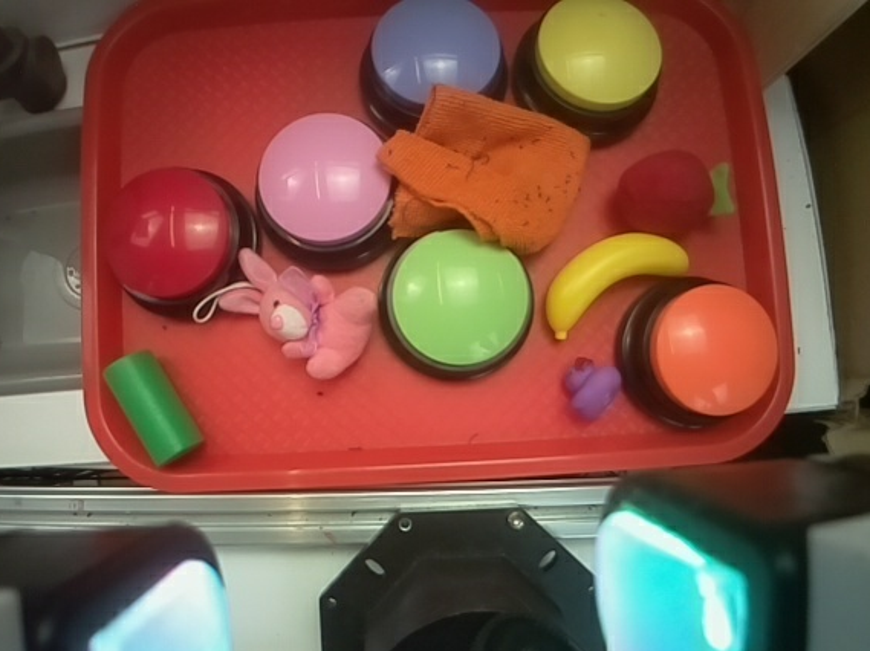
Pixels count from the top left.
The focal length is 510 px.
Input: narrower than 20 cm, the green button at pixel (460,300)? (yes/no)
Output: yes
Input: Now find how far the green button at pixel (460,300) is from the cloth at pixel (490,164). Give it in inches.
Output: 3.2 in
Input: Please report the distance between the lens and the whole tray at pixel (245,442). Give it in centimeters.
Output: 28.6 cm
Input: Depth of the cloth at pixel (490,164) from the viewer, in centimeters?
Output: 27.9 cm
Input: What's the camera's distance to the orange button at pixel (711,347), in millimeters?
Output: 259 mm
